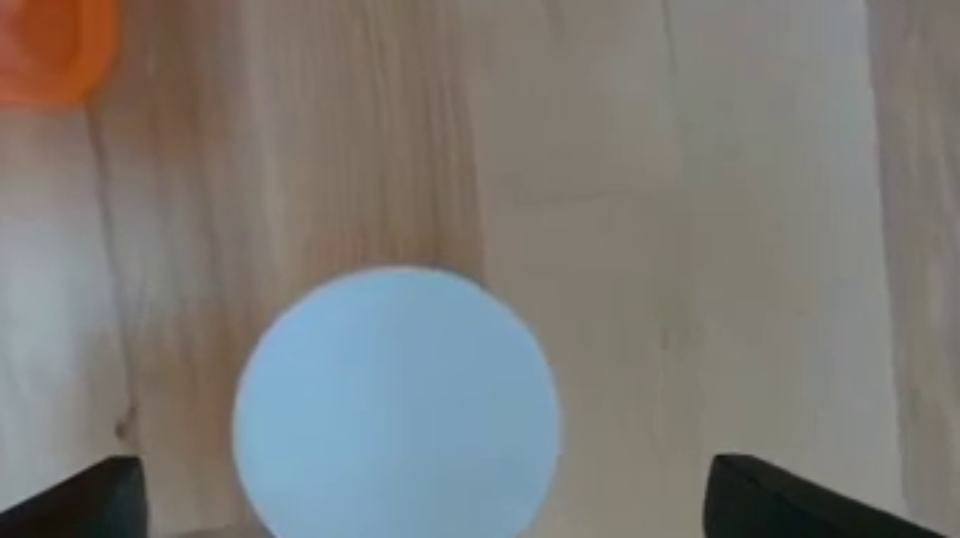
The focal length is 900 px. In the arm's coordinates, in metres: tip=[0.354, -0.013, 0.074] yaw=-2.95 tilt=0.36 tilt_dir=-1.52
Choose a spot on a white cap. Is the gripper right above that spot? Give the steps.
White cap: at (392, 422)
Spot straight below the gripper: (422, 480)
Gap right in the picture ≈ -0.005 m
Gap up in the picture ≈ 0.008 m
Picture right, in the arm's axes = (cos(yaw), sin(yaw)) = (cos(-2.95), sin(-2.95)) = (-0.982, -0.190)
Picture up, in the arm's axes = (-sin(yaw), cos(yaw)) = (0.190, -0.982)
Move = gap right * picture right + gap up * picture up = -0.005 * (-0.982, -0.190) + 0.008 * (0.190, -0.982) = (0.006, -0.007) m
New position = tip + move = (0.354, -0.013) + (0.006, -0.007) = (0.360, -0.020) m
Distance to move = sqrt(0.006^2 + (-0.007)^2) = 0.009 m
Lined up (within 0.02 m)? 0.009 < 0.02, so yes
